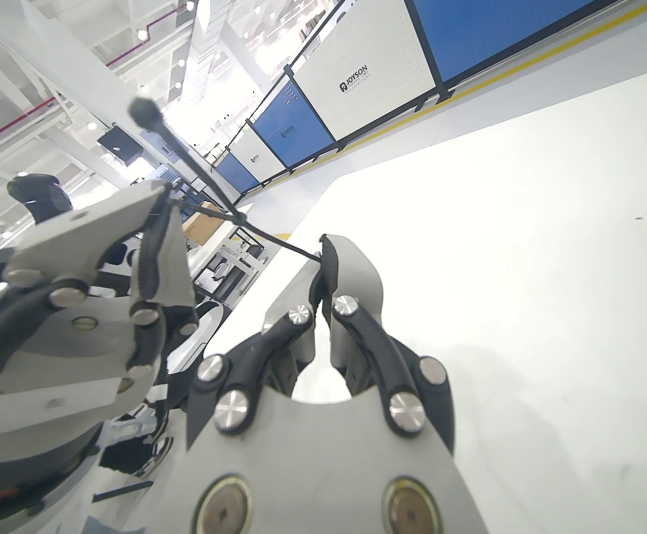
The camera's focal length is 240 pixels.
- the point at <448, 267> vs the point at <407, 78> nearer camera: The point at <448, 267>.
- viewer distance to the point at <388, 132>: 225.0 centimeters.
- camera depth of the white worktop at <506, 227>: 24.9 centimeters.
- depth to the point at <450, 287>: 24.7 centimeters.
